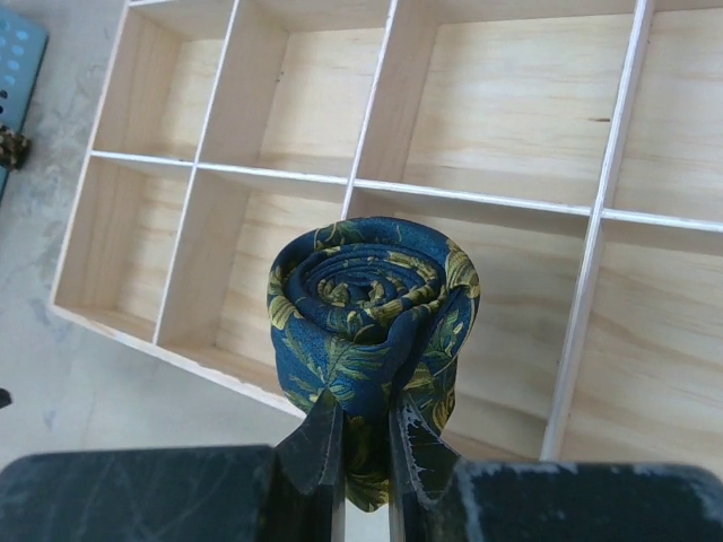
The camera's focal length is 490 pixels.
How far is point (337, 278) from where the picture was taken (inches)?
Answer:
Approximately 6.6 inches
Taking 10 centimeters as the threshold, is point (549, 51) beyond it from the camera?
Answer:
Yep
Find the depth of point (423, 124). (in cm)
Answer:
Approximately 27.5 centimeters
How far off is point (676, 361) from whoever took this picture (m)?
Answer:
Approximately 0.200 meters
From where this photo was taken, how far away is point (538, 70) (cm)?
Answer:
Approximately 24.6 centimeters
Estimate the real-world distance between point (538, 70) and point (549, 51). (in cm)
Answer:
Approximately 1.1 centimeters
